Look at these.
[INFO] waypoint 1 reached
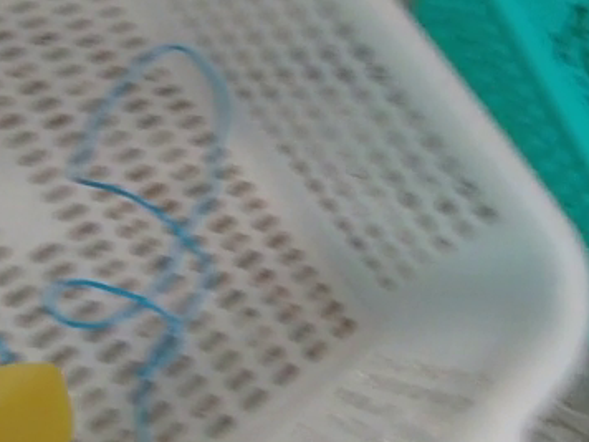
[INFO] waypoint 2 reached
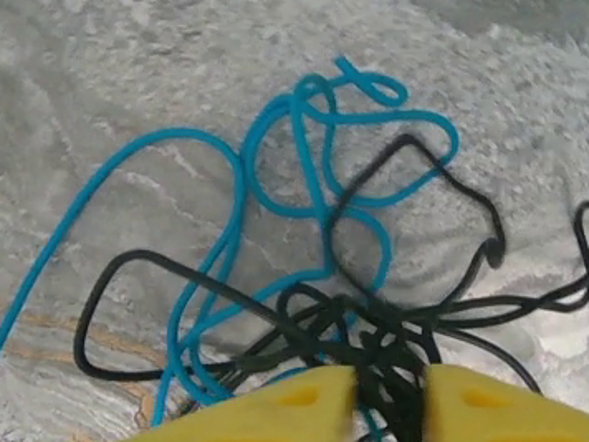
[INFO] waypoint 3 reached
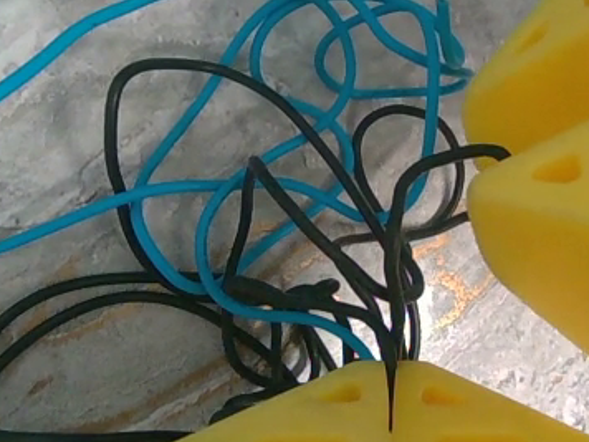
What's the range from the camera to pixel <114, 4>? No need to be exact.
4 inches.
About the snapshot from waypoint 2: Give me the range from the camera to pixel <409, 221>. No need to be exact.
5 inches.
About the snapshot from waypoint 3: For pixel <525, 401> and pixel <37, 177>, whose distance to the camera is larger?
Pixel <525, 401>.
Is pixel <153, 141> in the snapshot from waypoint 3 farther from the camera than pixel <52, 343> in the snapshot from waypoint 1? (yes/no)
No.
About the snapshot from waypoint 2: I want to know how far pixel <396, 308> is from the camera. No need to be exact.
5 inches.
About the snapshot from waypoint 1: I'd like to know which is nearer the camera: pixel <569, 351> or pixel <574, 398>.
Pixel <569, 351>.
